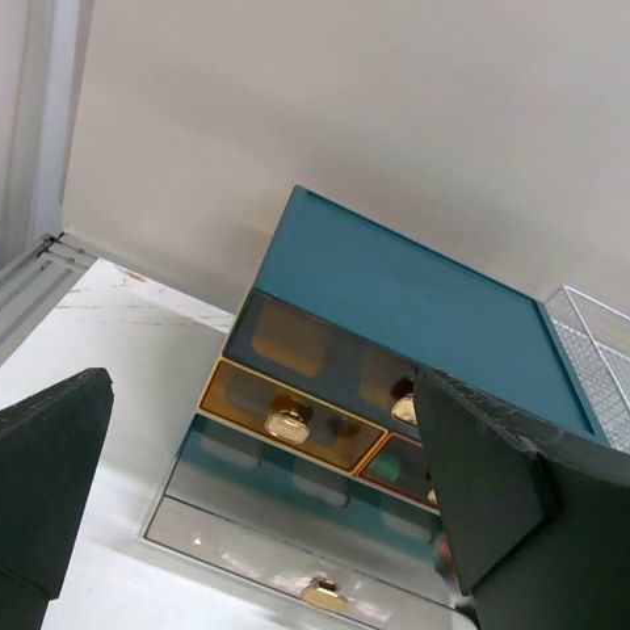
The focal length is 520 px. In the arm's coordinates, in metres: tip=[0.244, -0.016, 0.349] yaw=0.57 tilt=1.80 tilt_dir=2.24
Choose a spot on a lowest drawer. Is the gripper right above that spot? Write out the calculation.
Lowest drawer: at (288, 545)
Where the gripper would land: below the picture
Error right in the picture ≈ 0.153 m
Error up in the picture ≈ 0.159 m
Picture right, in the arm's axes = (cos(yaw), sin(yaw)) = (cos(0.57), sin(0.57)) = (0.842, 0.540)
Picture up, in the arm's axes = (-sin(yaw), cos(yaw)) = (-0.540, 0.842)
Move = error right × picture right + error up × picture up = 0.153 × (0.842, 0.540) + 0.159 × (-0.540, 0.842) = (0.043, 0.216) m
Goal = tip + move = (0.244, -0.016) + (0.043, 0.216) = (0.287, 0.200) m
Length of the move = √(0.043² + 0.216²) = 0.220 m
Lined up (within 0.02 m)? 0.220 ≥ 0.02, so no
